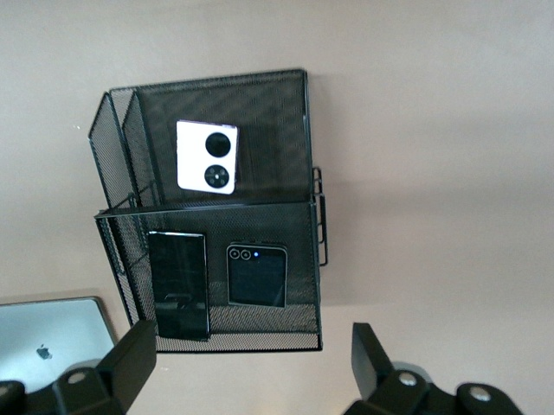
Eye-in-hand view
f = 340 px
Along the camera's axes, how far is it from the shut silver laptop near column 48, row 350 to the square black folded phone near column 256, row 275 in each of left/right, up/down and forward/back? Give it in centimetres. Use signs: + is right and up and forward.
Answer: [43.0, 20.2, -25.7]
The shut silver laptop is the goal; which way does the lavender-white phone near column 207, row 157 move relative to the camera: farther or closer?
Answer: farther
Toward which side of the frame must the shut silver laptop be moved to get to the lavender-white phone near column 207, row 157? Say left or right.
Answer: right
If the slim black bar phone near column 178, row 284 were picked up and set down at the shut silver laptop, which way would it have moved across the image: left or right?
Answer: left
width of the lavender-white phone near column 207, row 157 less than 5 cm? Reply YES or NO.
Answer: NO.
